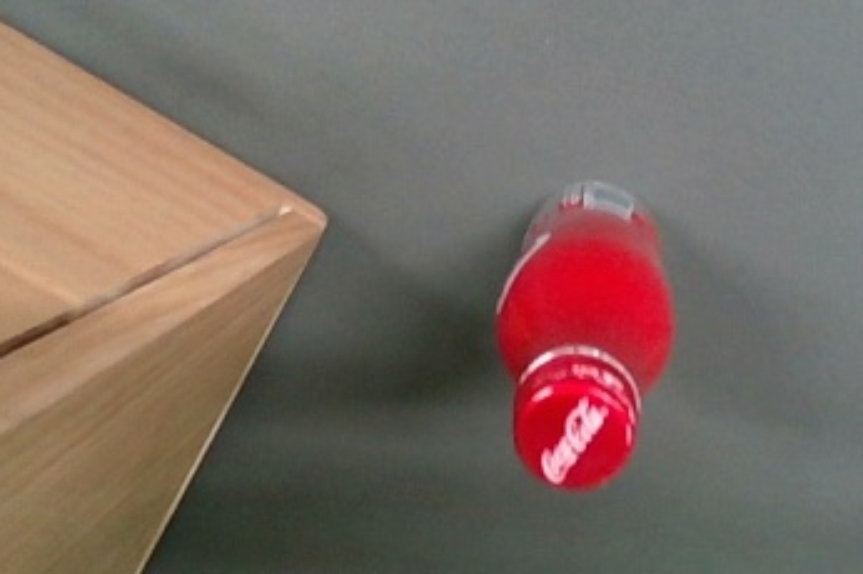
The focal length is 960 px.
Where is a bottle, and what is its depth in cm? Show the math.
Position in the image: (584, 318)
Opposite edges: (497, 335), (672, 335)
Span in pixels = 672 - 497 = 175 px
Physical span ≈ 4.8 cm
Depth = focal length · physical span / span in pixels = 960 · 4.8 / 175 = 26.3 cm
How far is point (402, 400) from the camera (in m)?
0.404
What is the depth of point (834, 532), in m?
0.416
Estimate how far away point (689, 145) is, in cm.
37.1
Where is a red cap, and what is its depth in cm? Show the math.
Position in the image: (574, 393)
Opposite edges: (577, 348), (577, 487)
Span in pixels = 487 - 348 = 139 px
Physical span ≈ 3.0 cm
Depth = focal length · physical span / span in pixels = 960 · 3.0 / 139 = 20.7 cm
